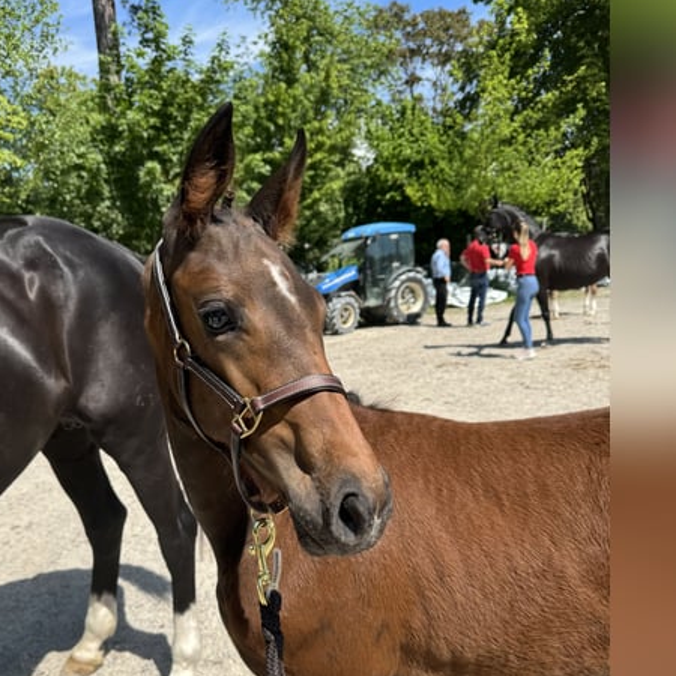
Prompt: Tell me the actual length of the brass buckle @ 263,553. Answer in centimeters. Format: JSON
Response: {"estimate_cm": 13.0}

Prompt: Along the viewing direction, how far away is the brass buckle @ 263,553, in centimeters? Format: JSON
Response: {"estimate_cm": 111.6}

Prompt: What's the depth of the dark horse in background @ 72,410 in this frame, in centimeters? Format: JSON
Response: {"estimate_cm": 191.2}

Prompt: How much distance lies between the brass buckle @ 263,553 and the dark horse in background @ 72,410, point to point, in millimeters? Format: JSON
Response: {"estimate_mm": 967}

